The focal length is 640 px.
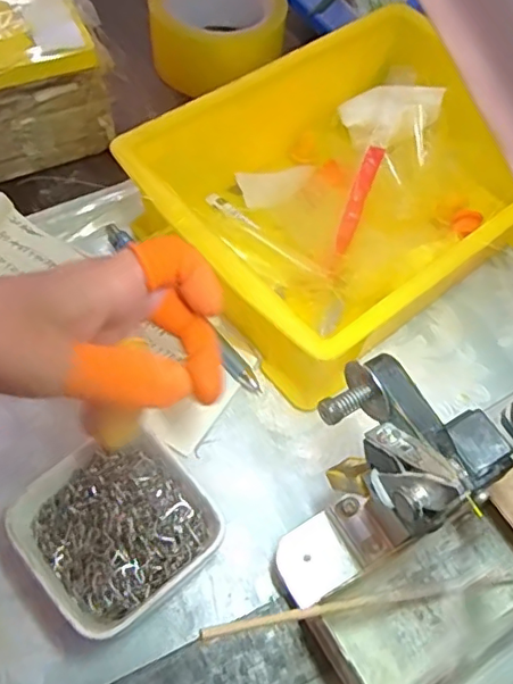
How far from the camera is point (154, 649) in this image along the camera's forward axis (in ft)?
0.968

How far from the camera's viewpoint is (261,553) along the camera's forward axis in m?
0.321

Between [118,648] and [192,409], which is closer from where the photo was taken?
[118,648]

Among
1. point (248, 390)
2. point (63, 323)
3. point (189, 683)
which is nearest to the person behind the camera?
point (63, 323)

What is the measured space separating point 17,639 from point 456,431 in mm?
220

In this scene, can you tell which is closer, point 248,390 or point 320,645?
point 320,645

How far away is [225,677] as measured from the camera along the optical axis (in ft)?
0.942

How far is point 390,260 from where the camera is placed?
0.364m

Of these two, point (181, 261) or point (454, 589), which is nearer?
point (181, 261)

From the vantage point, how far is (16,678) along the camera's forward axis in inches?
11.30

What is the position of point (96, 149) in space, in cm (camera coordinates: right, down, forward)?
(-11.1, -13.3, 44.9)

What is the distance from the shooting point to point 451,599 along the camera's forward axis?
0.952ft

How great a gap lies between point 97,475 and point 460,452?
0.568 ft

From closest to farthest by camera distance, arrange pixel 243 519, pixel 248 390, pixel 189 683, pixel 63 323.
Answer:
pixel 63 323 → pixel 189 683 → pixel 243 519 → pixel 248 390

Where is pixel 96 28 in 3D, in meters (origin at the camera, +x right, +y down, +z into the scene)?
(-0.101, -0.197, 0.408)

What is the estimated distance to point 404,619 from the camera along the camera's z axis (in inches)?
11.22

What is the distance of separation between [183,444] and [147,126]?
0.586 feet

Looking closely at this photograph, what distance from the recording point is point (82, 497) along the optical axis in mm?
306

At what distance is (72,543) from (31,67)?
0.872 ft

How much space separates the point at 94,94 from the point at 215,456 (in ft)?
0.790

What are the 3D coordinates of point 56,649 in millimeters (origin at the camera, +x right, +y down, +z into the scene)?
(-92, 141, 294)

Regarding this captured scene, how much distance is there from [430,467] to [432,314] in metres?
0.221

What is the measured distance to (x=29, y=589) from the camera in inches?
12.02
